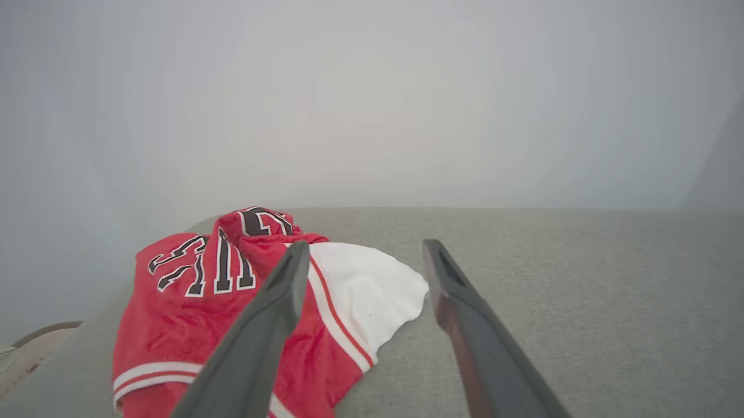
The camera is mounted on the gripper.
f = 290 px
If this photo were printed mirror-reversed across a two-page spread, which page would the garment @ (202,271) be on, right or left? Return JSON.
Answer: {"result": "right"}
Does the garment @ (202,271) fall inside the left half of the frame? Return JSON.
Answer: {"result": "yes"}
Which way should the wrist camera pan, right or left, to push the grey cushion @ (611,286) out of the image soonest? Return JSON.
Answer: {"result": "left"}
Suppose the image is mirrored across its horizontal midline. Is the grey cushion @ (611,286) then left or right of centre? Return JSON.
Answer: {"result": "right"}
